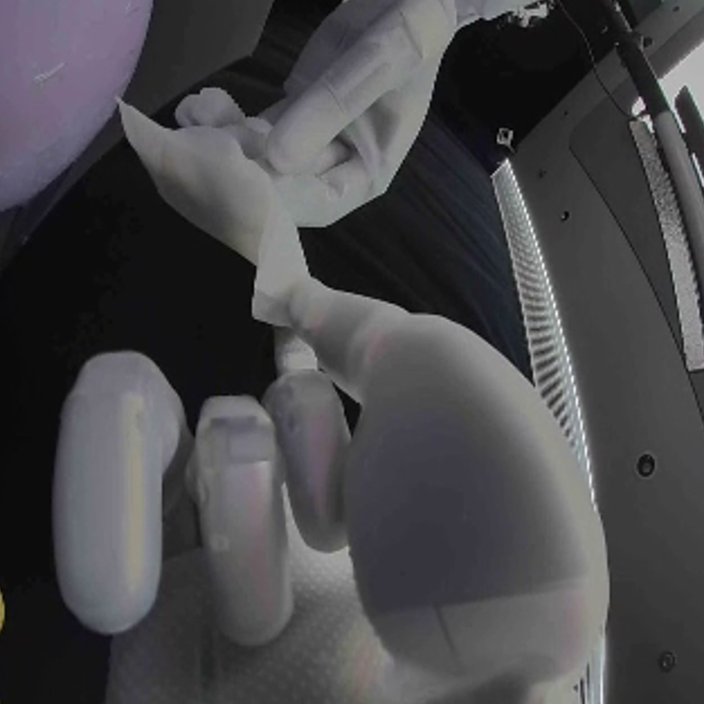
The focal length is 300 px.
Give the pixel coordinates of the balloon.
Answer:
(12,19)

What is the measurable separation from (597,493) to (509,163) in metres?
2.395

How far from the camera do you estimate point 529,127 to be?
7.218ft

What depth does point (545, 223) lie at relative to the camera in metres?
1.785

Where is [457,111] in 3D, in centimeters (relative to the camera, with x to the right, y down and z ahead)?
(93.1, -174.9, 231.2)

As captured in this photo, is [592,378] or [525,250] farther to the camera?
[525,250]

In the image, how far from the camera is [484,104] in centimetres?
221.0

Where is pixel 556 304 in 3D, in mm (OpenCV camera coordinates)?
(1194, -233, 1521)

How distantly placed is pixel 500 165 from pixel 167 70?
299.8 centimetres

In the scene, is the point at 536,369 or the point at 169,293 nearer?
the point at 169,293

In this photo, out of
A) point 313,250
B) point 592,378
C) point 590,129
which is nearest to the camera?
point 313,250

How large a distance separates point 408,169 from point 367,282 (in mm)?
823

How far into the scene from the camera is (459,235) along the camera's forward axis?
158.0 cm

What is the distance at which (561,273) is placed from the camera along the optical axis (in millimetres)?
1553

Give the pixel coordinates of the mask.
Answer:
(212, 192)

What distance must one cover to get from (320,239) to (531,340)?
4.387 feet

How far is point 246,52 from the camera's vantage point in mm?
507

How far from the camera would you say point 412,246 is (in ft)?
4.093

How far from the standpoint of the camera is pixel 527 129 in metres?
2.221
